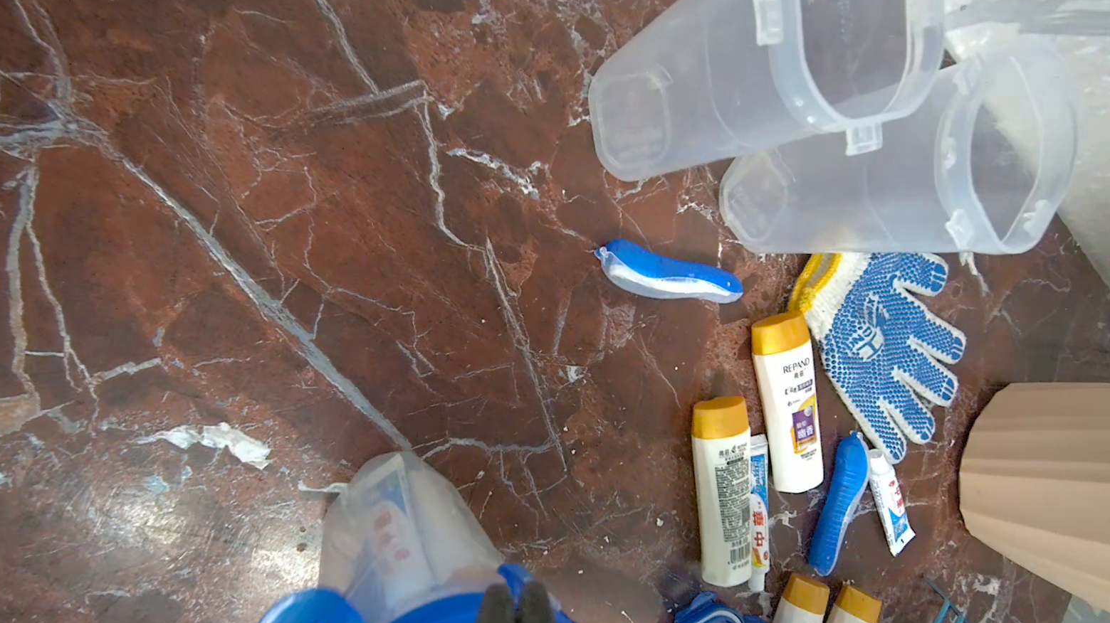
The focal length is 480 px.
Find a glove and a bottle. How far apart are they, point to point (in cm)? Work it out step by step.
Glove: pixel (886, 345), depth ≈ 38.6 cm
Bottle: pixel (782, 342), depth ≈ 32.5 cm
Difference across the image ≈ 11.9 cm
Depth difference = 38.6 − 32.5 = 6.1 cm
Straight-line distance = √(difference across the image² + depth difference²) = √(11.9² + 6.1²) = 13.4 cm
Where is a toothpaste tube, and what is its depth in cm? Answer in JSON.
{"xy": [757, 498], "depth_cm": 34.7}
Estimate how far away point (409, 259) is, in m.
0.252
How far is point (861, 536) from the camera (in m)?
0.414
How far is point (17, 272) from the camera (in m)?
0.197
